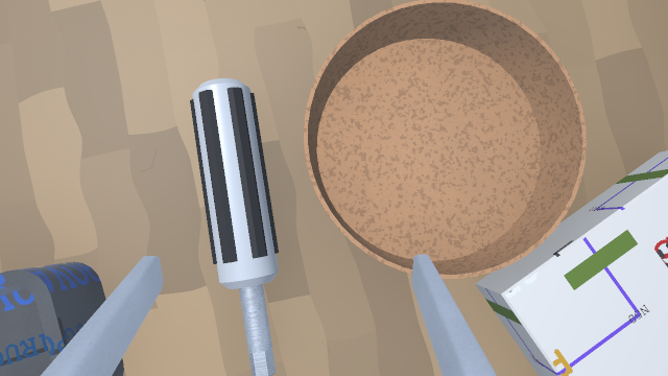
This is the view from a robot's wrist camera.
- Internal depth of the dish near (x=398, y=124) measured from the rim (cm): 2.5
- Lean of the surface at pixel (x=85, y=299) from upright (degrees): 0
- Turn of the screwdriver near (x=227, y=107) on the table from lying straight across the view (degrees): 80
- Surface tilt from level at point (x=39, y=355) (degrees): 0
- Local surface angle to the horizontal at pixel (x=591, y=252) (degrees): 0
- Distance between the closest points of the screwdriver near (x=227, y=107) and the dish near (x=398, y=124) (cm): 1.8
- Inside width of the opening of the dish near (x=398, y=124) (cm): 9.8
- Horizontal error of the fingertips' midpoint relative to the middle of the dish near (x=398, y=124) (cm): 7.1
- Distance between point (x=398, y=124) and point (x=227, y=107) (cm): 6.9
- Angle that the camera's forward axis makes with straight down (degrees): 5
